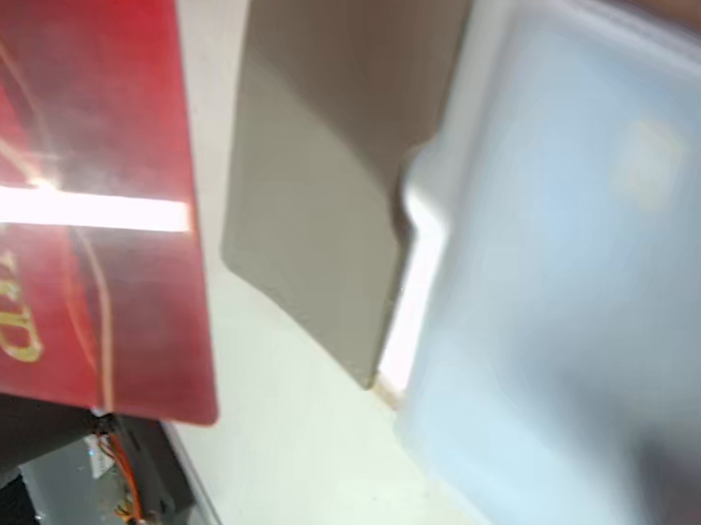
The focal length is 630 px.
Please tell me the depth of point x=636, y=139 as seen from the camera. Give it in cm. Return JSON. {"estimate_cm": 8.1}
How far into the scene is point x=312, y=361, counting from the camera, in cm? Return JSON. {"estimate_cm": 19.6}
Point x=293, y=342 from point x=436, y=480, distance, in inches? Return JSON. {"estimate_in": 2.5}
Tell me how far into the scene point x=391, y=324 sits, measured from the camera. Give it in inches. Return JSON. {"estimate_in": 6.1}
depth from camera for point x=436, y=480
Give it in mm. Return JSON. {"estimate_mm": 159}
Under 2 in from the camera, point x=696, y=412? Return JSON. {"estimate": false}
